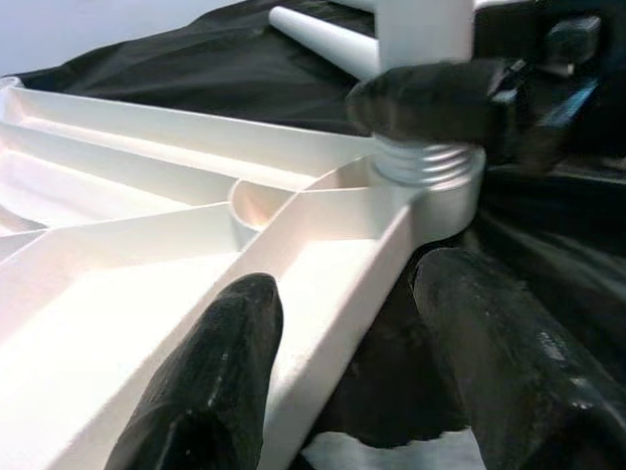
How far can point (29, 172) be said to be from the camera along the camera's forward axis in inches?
11.87

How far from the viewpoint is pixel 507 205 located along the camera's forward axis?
0.200 m

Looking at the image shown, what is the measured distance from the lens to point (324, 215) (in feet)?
0.593

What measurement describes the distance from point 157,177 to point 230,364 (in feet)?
0.645

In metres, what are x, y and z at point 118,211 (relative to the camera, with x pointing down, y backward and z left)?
(-0.014, -0.236, 0.113)

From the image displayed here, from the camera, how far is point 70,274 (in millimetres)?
192

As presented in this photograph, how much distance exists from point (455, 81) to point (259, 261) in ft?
0.317

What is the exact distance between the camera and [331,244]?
18.3cm

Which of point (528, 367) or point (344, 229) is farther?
point (344, 229)

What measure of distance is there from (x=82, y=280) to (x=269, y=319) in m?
0.144

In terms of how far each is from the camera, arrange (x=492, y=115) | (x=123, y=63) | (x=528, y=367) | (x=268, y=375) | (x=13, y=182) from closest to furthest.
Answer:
(x=528, y=367) < (x=268, y=375) < (x=492, y=115) < (x=13, y=182) < (x=123, y=63)

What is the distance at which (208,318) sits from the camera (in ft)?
0.245

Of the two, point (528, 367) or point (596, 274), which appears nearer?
point (528, 367)

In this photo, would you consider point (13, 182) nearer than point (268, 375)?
No

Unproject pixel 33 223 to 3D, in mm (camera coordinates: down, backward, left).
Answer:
(-7, -233, 161)

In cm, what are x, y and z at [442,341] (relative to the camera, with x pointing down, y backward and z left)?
(2.4, -9.0, -2.9)

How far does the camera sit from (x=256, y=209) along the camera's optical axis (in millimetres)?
189

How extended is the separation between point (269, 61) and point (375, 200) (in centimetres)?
27.6

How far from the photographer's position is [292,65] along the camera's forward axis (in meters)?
0.376

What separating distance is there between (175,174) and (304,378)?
148mm

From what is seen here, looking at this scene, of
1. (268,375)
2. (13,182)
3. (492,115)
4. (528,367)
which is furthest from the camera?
(13,182)

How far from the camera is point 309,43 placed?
0.387m

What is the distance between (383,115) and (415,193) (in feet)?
0.118
